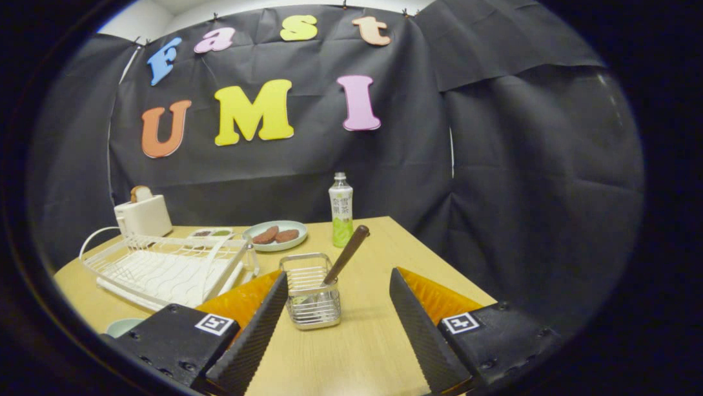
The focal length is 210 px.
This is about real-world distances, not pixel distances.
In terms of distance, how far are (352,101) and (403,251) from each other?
2.320 feet

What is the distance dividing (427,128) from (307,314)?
3.118ft

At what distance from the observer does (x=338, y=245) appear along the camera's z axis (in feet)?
1.782

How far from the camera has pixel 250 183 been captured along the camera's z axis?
2.528 ft

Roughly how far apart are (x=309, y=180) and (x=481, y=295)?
73.3 centimetres

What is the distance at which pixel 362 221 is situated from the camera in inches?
30.61

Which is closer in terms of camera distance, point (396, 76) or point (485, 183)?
point (485, 183)

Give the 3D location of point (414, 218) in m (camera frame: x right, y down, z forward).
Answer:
(0.298, 0.113, 0.946)

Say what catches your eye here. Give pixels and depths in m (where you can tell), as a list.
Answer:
- plate (123,326)
- green-labelled bottle (341,210): 0.523 m
- table (334,366)
- small wire basket (310,307)
- white toaster (142,213)
- white wire dish rack (166,265)

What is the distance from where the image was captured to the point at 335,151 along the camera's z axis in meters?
0.825

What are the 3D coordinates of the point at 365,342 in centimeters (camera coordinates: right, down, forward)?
(2.3, 22.0, 20.9)

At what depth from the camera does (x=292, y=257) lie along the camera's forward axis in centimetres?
30.3

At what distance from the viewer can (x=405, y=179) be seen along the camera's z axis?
35.75 inches

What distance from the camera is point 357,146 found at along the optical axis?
841mm

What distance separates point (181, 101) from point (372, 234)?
108.0 cm

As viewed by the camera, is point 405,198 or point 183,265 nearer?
point 183,265

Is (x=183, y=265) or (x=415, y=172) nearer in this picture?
(x=183, y=265)

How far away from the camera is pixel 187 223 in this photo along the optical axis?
2.378 feet
